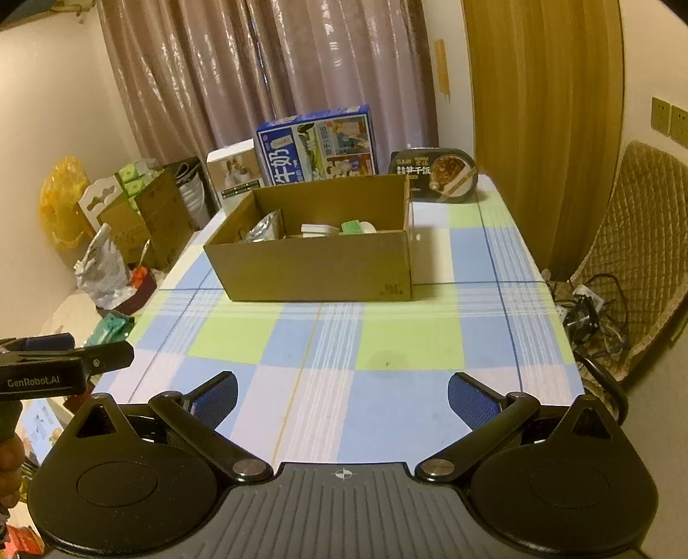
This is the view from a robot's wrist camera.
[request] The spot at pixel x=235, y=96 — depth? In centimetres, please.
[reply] Around 142.0 cm.
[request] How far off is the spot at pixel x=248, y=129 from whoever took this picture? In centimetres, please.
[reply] Approximately 154.0 cm.
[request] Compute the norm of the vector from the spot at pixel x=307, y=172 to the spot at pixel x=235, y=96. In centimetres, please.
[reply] That's roughly 111.4 cm.
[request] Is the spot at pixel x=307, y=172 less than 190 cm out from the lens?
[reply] yes
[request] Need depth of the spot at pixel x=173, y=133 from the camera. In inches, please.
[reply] That's 63.0 in.
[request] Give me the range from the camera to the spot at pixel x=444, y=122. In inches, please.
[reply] Its depth is about 45.9 in.
